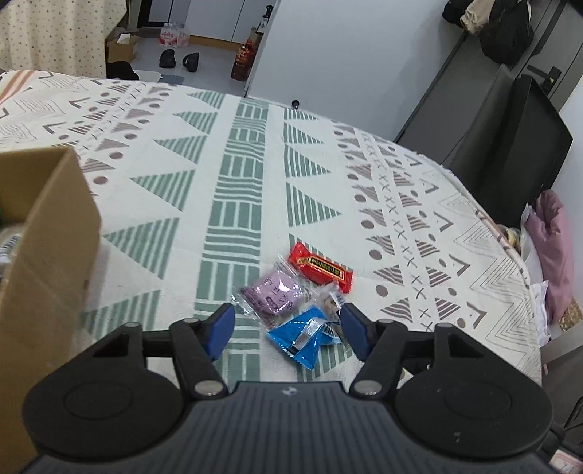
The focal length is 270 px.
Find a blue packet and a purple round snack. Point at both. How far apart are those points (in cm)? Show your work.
Blue packet: pixel (300, 338), depth ≈ 19.0 cm
Purple round snack: pixel (274, 293), depth ≈ 21.0 cm
Gap in the image plane ≈ 3.6 cm
Depth gap = 21.0 - 19.0 = 2.0 cm
Distance = √(gap in the image plane² + depth gap²) = √(3.6² + 2.0²) = 4.1 cm
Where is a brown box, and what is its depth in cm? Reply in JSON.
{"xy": [118, 51], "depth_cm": 115.9}
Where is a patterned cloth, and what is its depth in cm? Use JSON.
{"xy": [205, 185], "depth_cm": 28.7}
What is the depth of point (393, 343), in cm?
8.1
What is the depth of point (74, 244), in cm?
13.4
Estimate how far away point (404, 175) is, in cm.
43.3
